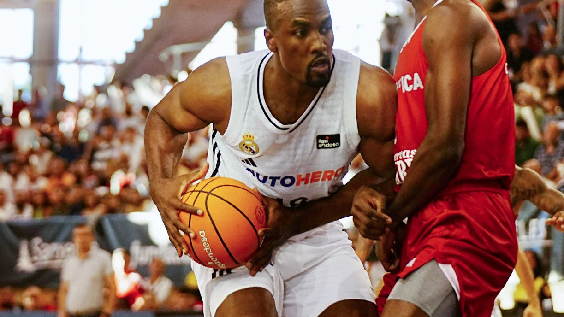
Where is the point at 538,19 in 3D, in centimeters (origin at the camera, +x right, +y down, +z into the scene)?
(411, -223, 1751)

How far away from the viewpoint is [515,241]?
15.4 feet

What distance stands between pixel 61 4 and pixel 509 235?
973 inches

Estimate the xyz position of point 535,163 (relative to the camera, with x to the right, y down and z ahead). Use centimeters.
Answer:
(249, 5, 1077)

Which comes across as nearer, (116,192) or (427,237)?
(427,237)

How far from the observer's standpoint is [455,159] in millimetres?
4372

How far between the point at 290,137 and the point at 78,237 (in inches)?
297

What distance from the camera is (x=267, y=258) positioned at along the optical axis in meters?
4.99

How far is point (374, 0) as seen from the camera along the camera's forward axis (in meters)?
22.5

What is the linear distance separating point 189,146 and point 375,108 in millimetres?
11862

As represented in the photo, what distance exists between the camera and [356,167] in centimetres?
1417

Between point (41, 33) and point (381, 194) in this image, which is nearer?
point (381, 194)

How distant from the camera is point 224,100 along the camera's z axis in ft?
16.3

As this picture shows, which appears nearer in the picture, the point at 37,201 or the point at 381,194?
the point at 381,194

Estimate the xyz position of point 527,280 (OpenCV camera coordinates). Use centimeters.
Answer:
(172, 86, 771)

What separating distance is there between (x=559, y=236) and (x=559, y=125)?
2264 mm

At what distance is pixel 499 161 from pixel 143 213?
10.1 m

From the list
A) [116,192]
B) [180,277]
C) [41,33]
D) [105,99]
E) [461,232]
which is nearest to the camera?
[461,232]

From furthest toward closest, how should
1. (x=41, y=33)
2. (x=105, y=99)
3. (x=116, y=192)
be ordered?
1. (x=41, y=33)
2. (x=105, y=99)
3. (x=116, y=192)

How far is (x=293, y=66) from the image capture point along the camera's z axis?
4756mm

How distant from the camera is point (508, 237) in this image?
4588 millimetres

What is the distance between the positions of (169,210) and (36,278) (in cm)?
1056

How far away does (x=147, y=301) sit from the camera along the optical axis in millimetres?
13115
